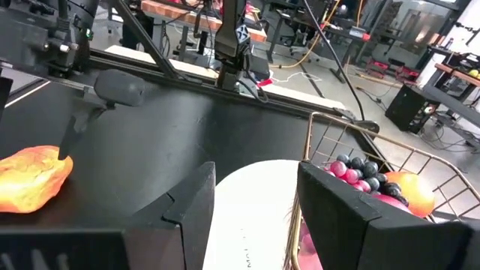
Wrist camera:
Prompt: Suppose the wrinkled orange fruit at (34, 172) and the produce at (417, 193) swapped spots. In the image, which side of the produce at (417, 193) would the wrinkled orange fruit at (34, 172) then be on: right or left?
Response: right

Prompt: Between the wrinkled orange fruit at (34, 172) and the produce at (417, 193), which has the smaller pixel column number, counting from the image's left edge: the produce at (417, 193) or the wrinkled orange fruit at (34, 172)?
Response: the wrinkled orange fruit

